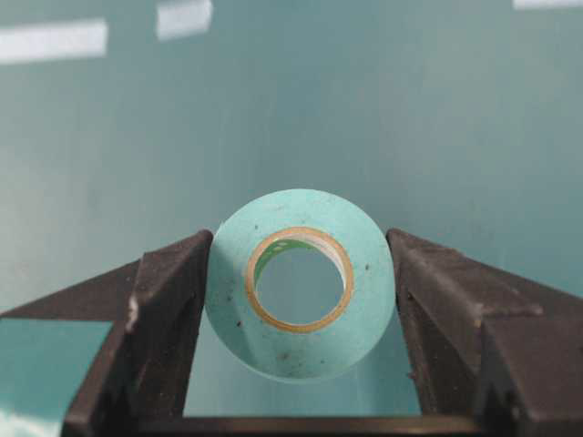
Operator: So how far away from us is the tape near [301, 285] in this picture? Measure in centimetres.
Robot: 23.8cm
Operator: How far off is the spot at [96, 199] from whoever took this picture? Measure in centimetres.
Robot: 25.9cm
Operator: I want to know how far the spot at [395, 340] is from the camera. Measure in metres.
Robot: 0.227m
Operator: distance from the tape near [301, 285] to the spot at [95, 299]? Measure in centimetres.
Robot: 14.3cm
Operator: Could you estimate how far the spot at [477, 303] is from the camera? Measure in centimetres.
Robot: 9.8cm
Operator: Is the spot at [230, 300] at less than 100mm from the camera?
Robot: No
